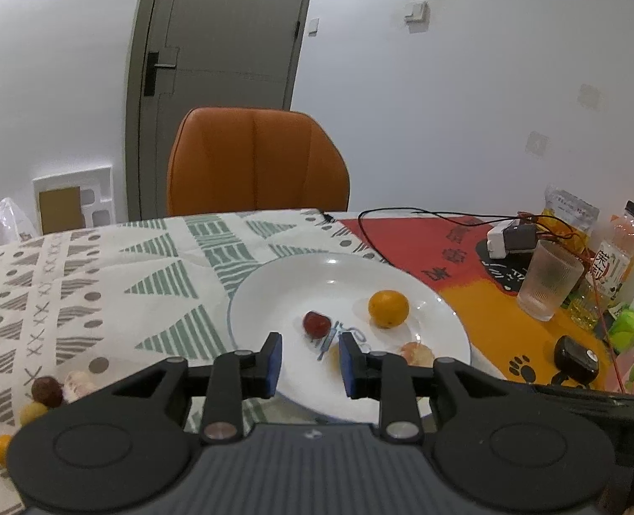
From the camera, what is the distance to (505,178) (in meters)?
0.699

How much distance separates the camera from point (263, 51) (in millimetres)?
1377

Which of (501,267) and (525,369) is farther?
(501,267)

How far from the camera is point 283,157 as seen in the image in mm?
760

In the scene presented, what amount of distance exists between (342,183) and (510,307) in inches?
21.09

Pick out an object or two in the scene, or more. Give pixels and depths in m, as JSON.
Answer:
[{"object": "patterned tablecloth", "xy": [107, 288], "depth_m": 0.268}]

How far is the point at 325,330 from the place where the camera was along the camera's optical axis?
0.852ft

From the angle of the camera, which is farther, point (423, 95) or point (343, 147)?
point (343, 147)

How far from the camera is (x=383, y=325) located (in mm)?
283

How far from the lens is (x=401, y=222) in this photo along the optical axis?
585mm

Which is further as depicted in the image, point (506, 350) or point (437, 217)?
point (437, 217)

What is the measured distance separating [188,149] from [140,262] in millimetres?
355

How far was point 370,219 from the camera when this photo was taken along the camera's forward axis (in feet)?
1.888

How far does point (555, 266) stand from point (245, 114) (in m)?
0.723

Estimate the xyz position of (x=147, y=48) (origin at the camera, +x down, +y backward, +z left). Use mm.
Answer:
(-997, -1071, 791)

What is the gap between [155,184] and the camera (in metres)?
1.435

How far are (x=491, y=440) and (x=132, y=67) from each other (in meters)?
1.663

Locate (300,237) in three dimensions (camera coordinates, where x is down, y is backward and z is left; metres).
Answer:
(-0.028, -0.436, 0.023)
